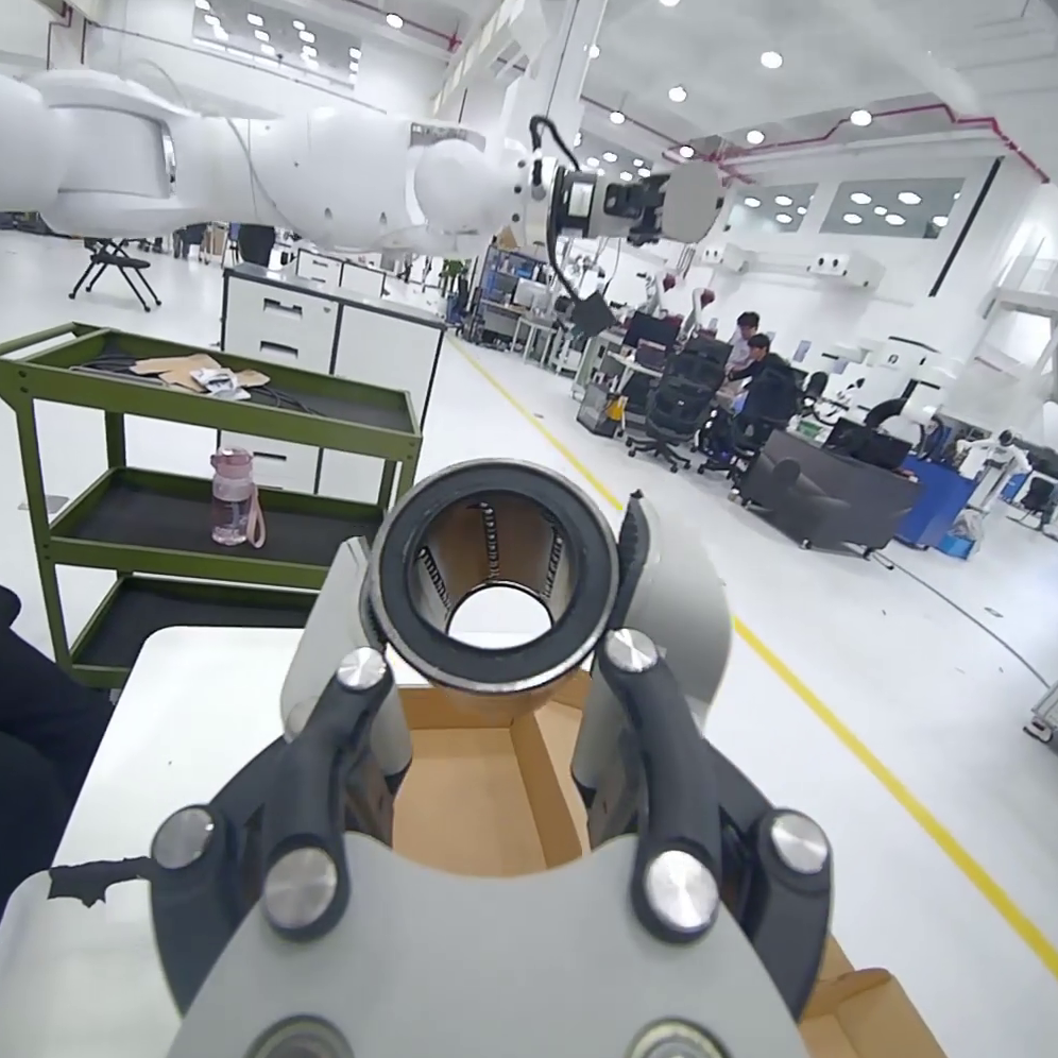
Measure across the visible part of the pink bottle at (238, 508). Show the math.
Physical span ≈ 21.1 cm
Edge pixels: (238, 448), (238, 544)
Span in pixels = 544 − 448 = 96 px
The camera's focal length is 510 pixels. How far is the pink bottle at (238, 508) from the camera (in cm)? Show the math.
Distance = focal length × physical span / span in pixels = 510 × 21.1 / 96 = 112.1 cm
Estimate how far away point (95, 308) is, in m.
3.76
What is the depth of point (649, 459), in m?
4.08
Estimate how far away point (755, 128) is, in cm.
558.3
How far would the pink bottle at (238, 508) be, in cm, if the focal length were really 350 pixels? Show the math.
Distance = focal length × physical span / span in pixels = 350 × 21.1 / 96 = 76.9 cm
